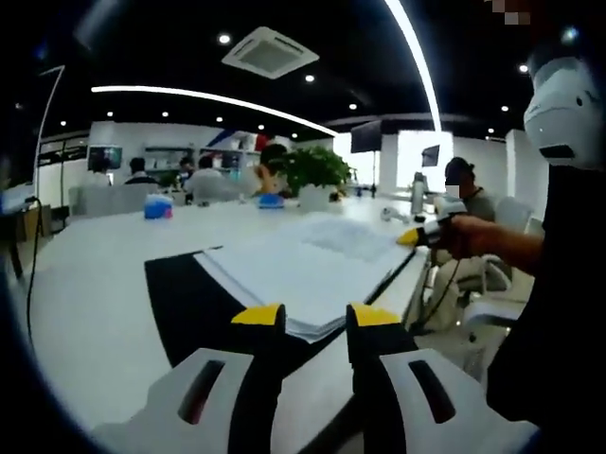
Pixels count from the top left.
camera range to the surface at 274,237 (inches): 19
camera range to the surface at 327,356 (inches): 6
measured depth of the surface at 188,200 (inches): 96
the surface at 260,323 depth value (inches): 3
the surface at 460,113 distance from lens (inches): 130
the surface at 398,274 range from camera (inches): 12
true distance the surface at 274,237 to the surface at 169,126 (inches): 213
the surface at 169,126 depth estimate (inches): 147
